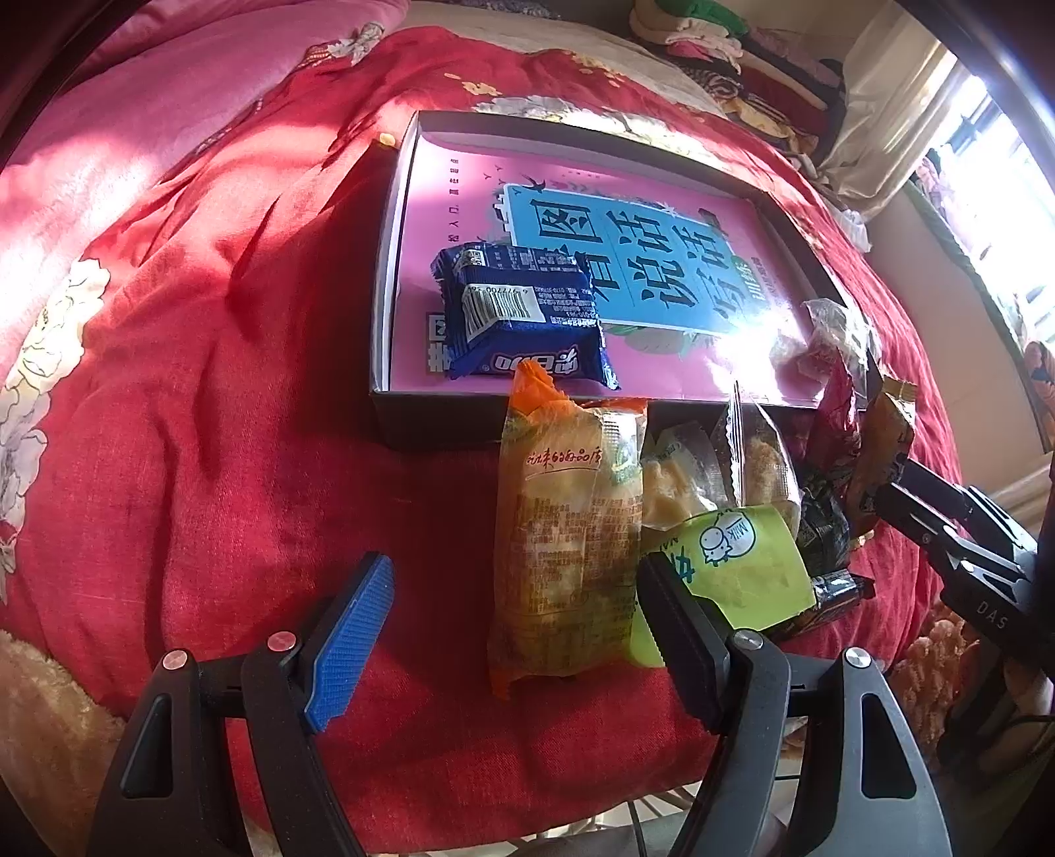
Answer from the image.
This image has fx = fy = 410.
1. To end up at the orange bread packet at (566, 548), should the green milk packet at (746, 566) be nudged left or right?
left
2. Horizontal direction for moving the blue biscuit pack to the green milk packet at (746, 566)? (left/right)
right
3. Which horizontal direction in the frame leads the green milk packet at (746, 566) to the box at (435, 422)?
left
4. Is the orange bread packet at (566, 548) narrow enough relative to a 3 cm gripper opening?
no
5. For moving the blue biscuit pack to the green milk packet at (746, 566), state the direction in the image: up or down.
down
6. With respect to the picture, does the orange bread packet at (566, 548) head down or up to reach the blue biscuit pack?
up
